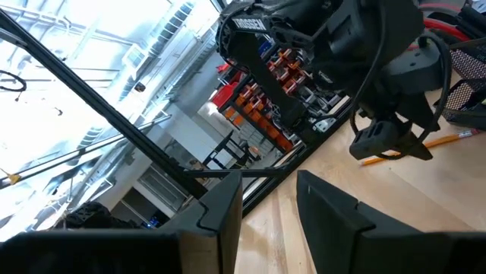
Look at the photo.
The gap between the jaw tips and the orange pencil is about 35.4 cm.
